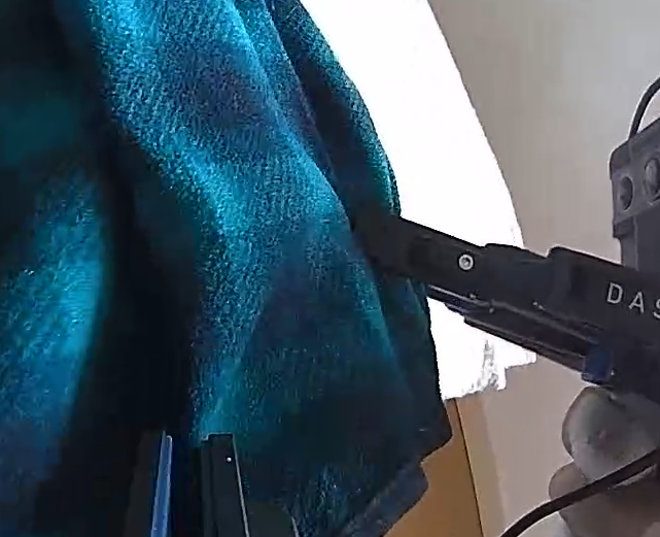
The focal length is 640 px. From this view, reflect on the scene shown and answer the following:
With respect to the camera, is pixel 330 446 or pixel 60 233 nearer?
pixel 60 233

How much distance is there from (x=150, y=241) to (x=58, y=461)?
5.1 centimetres

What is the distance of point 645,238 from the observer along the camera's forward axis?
237 millimetres

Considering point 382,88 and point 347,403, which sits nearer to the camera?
point 347,403

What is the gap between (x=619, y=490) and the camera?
195 mm

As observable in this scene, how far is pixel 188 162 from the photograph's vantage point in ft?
0.453

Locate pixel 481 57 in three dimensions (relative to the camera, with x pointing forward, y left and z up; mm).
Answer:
(1088, -286, 376)

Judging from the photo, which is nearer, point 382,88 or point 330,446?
point 330,446

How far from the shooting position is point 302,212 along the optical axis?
0.549ft

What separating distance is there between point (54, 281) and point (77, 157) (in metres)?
0.030

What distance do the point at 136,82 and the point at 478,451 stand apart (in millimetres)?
1125

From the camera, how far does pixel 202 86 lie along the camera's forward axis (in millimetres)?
150

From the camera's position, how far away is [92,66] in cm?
12.9

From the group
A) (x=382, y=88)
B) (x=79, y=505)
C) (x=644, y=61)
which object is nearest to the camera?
(x=79, y=505)

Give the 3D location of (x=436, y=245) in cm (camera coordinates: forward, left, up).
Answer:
(19.7, -3.3, 0.7)

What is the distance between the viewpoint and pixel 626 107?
97.1 centimetres

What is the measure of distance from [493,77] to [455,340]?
0.850 metres

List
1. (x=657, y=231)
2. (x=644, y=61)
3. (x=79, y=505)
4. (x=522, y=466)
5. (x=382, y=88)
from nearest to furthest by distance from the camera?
(x=79, y=505), (x=657, y=231), (x=382, y=88), (x=644, y=61), (x=522, y=466)

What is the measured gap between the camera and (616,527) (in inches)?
7.52

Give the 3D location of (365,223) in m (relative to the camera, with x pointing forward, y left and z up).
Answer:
(0.206, -0.012, 0.015)

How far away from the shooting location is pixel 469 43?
3.592 feet

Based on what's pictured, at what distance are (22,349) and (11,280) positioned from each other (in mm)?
14

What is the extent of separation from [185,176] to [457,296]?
0.097 m
